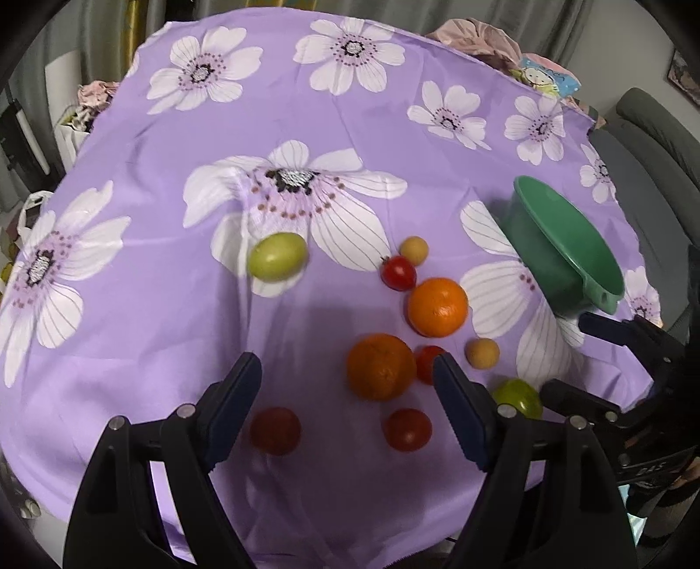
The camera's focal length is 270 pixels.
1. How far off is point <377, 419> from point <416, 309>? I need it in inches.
3.2 in.
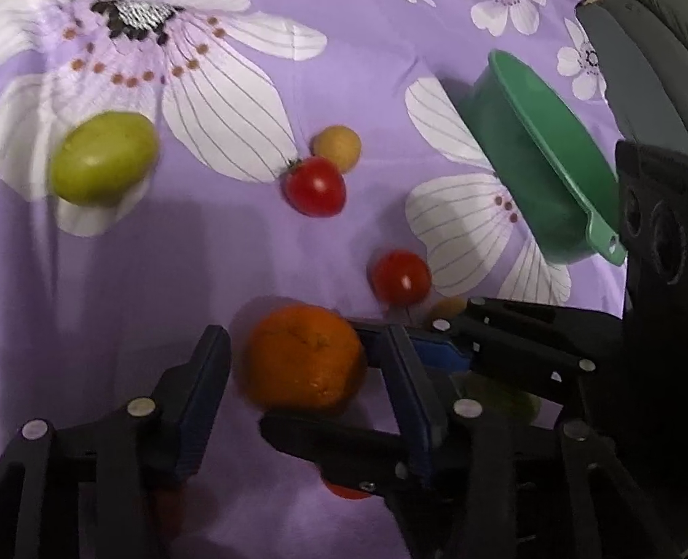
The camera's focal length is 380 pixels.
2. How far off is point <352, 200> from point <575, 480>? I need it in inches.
6.9 in.
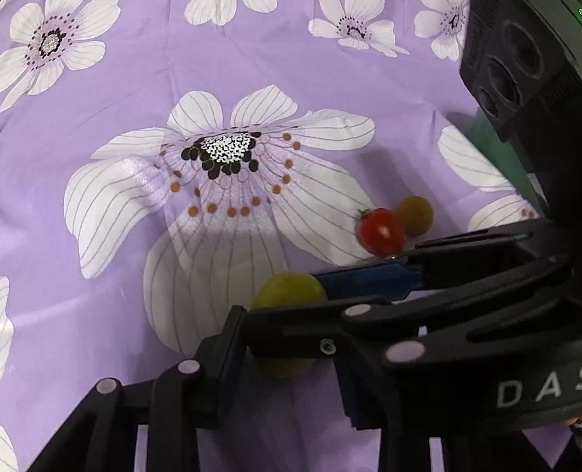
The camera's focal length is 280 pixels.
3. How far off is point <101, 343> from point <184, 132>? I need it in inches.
6.7 in.
